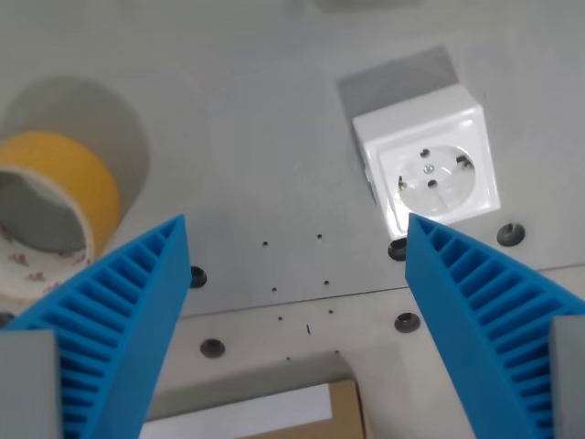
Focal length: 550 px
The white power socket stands 5.1 centimetres high.
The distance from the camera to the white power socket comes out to 30.2 centimetres.
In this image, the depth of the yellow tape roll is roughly 30.0 centimetres.
